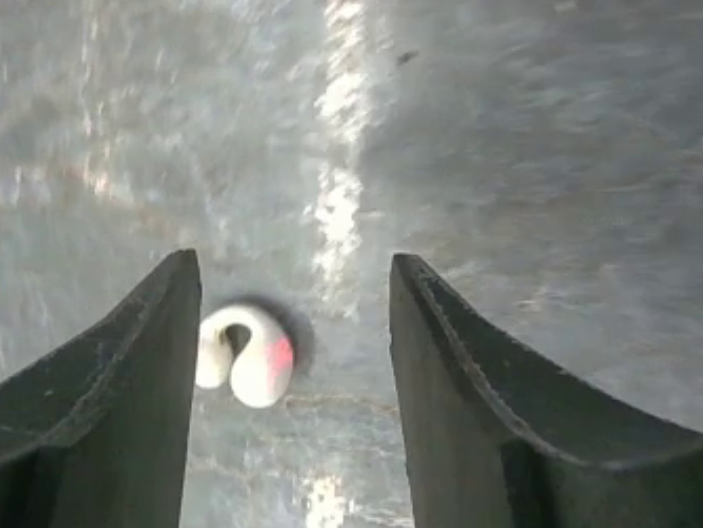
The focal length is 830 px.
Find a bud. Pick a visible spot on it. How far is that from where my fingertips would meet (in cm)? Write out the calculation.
Where the fingertips would meet: pixel (295, 274), depth ≈ 14.9 cm
Bud: pixel (243, 352), depth ≈ 20.0 cm
Ahead = object depth - fingertip depth = 20.0 - 14.9 = 5.1 cm
Right of the fingertips ≈ -1.3 cm
Down from the fingertips ≈ 2.6 cm
Straight-line distance = √(ahead² + right² + down²) = √(5.1² + (-1.3)² + 2.6²) = 5.9 cm
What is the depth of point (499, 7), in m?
0.162
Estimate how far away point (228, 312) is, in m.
0.207
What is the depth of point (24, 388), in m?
0.088
